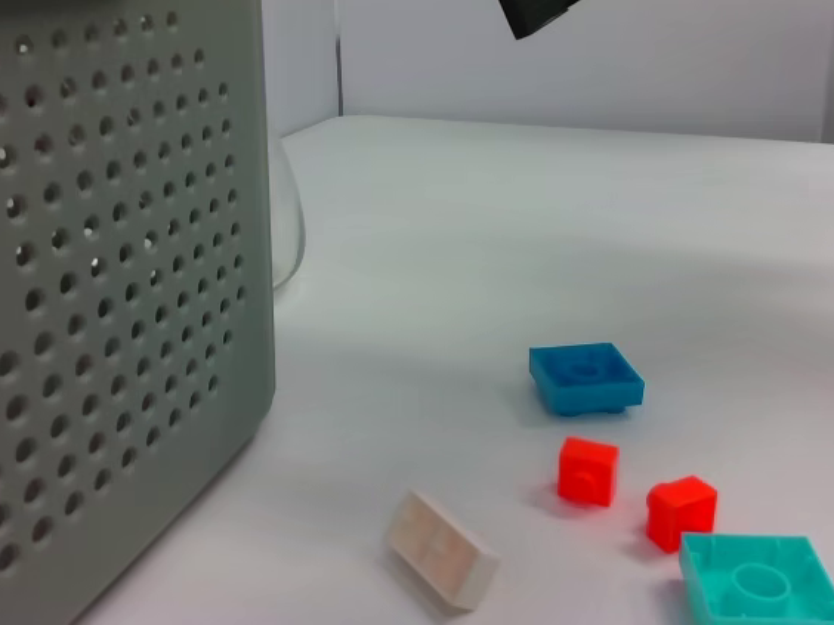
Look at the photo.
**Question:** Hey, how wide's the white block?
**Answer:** 1.7 cm

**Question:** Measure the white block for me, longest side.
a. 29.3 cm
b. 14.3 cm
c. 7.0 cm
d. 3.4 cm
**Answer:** d. 3.4 cm

